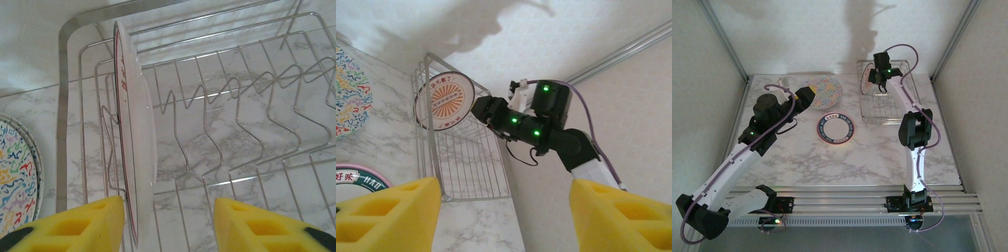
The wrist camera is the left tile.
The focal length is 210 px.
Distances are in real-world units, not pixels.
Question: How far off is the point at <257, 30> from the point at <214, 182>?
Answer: 21.4 centimeters

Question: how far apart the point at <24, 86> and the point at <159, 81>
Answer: 21.1 centimeters

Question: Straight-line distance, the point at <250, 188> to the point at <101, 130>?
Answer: 21.0 centimeters

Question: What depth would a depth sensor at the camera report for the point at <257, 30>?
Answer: 28.4 centimeters

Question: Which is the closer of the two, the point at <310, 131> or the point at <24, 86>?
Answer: the point at <310, 131>

